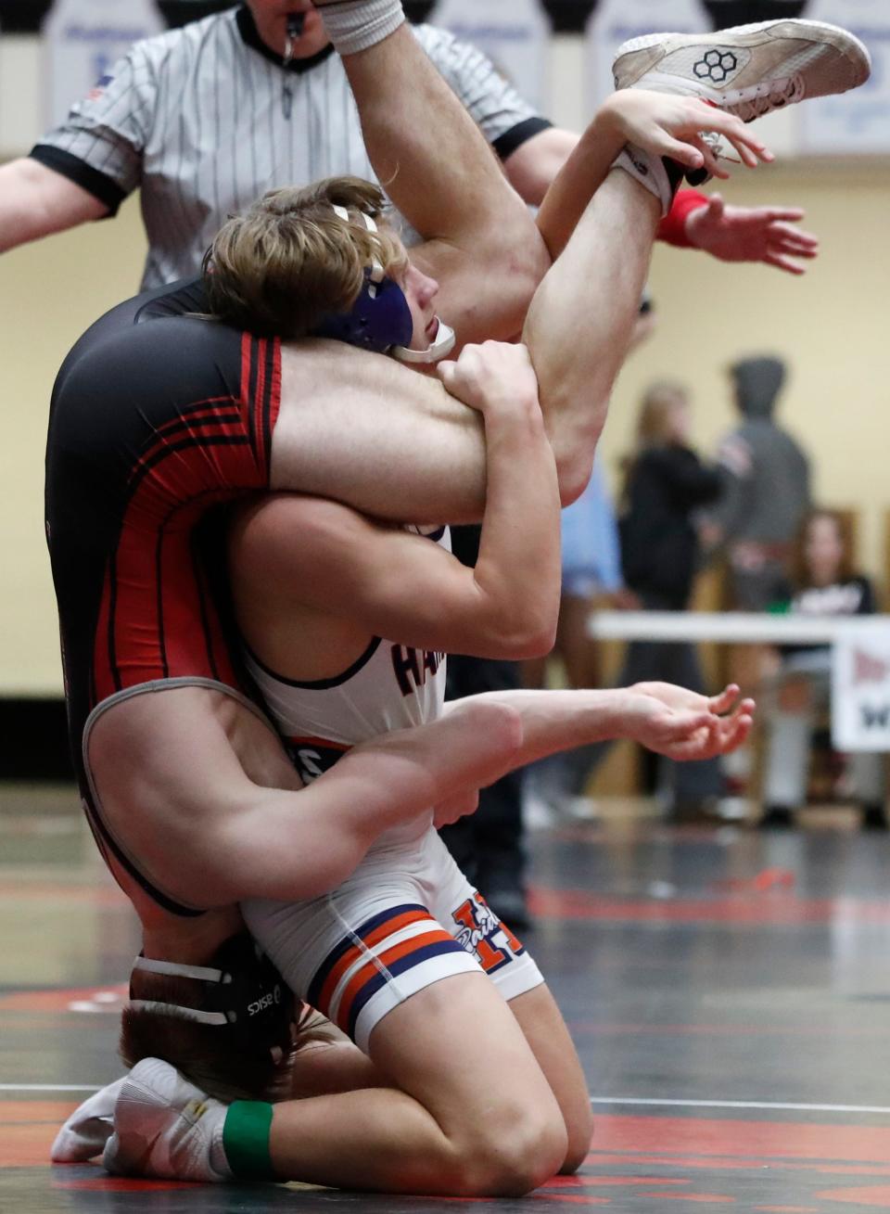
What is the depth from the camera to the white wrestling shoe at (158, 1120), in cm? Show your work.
Edges: (101, 1161), (228, 1162)
Actual size across the view: about 12.7 cm
Apparent size = sqrt((228 - 101)^2 + (1162 - 1161)^2) = 127 px
Focal length: about 4090 px
Distance = focal length * actual size / apparent size = 4090 * 12.7 / 127 = 409.0 cm
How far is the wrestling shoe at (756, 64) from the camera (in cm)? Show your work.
Edges: (614, 86), (871, 59)
Actual size across the view: about 27.6 cm
Apparent size = sqrt((871 - 614)^2 + (86 - 59)^2) = 258 px
Distance = focal length * actual size / apparent size = 4090 * 27.6 / 258 = 437.5 cm
